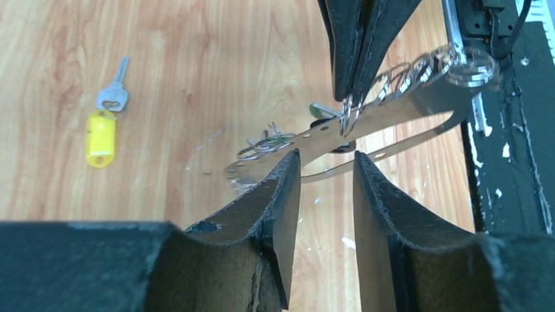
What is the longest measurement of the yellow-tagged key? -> 4.8 centimeters
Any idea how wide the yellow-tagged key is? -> 2.2 centimeters
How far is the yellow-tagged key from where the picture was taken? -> 29.9 centimeters
